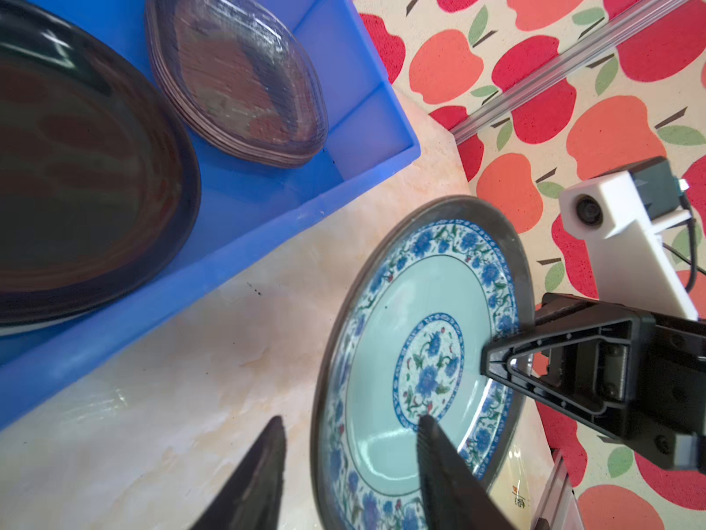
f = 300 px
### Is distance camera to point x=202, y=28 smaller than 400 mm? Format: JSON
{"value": true}

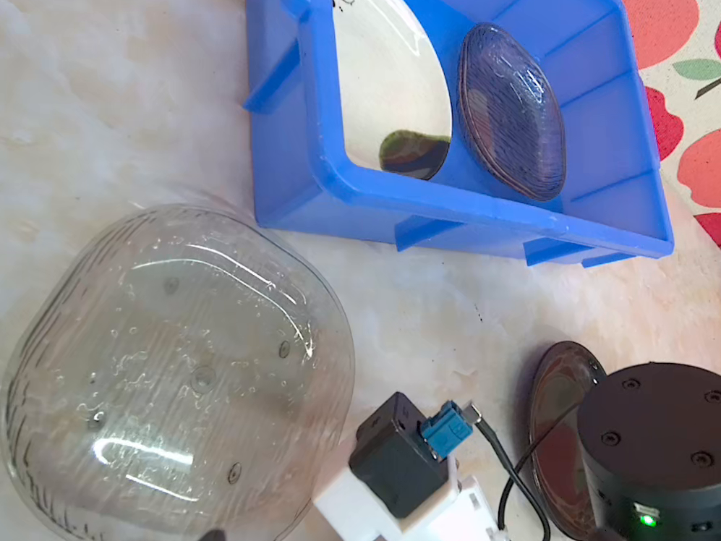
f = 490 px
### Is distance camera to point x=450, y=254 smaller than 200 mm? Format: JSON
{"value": false}

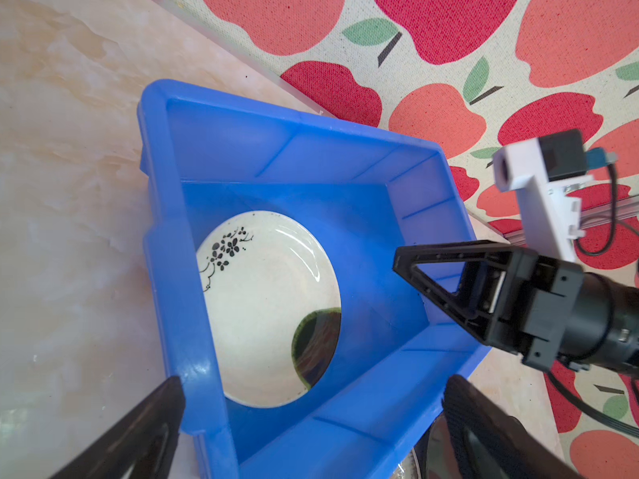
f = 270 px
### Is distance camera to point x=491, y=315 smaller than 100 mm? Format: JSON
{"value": false}

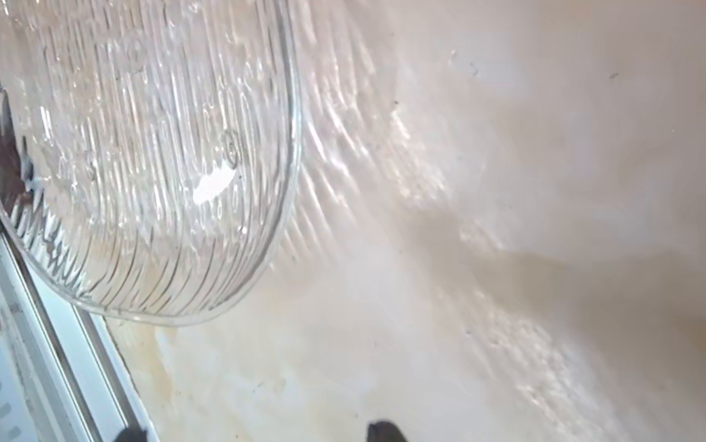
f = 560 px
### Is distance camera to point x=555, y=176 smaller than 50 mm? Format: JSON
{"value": false}

